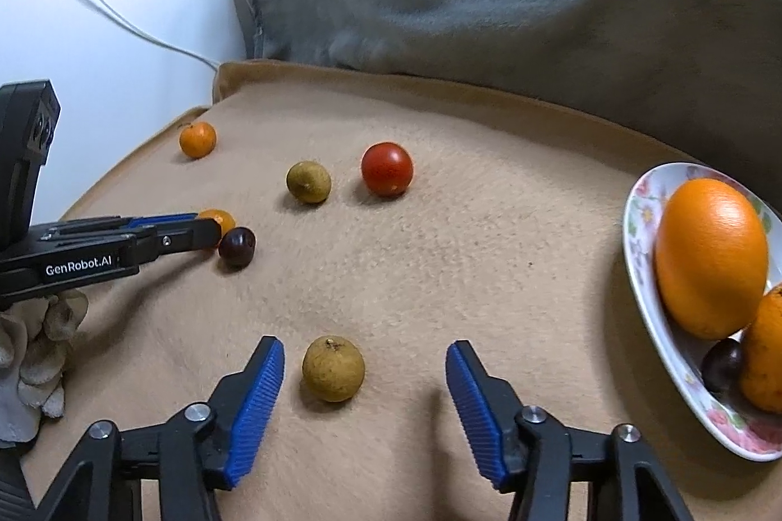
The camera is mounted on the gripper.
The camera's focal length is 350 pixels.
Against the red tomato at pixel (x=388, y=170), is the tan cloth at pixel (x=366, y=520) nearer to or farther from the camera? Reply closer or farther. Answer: Closer
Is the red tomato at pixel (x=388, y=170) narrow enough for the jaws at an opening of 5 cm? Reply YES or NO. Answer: YES
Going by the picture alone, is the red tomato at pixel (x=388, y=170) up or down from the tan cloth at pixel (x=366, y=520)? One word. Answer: Up
